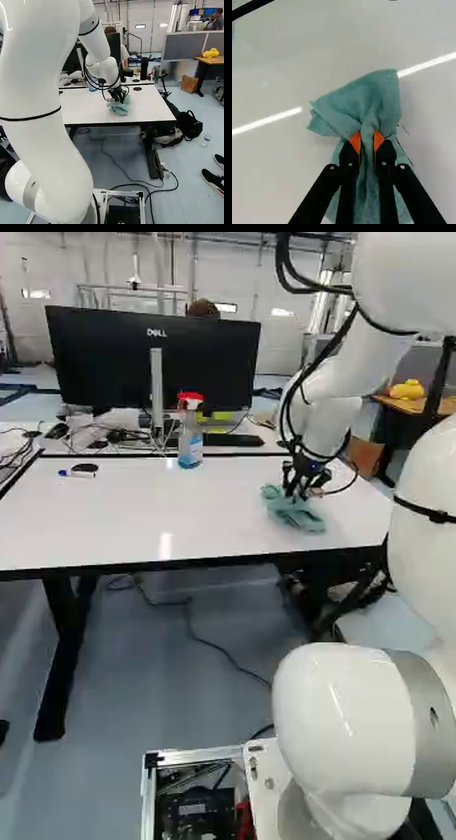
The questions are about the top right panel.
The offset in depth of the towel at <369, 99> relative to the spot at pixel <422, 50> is -5.9 centimetres.
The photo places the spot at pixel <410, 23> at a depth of 22.4 centimetres.
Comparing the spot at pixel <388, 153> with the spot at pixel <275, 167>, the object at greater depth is the spot at pixel <275, 167>.
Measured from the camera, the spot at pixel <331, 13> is 27.7 centimetres away.
